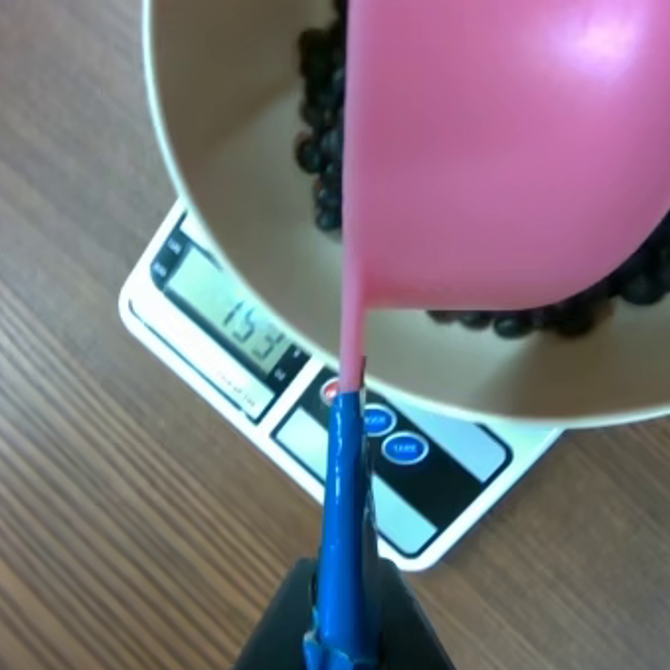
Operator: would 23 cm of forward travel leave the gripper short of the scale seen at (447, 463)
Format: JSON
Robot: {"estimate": false}
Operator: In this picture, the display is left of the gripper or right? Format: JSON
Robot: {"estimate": "left"}
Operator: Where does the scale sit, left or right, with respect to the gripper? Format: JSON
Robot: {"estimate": "right"}
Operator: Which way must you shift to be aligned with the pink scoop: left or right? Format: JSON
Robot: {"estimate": "right"}
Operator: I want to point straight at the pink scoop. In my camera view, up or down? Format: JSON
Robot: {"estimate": "up"}
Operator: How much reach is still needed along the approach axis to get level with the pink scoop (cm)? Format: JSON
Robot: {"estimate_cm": 1.2}
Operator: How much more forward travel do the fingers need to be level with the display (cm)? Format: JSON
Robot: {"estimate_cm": 14.8}
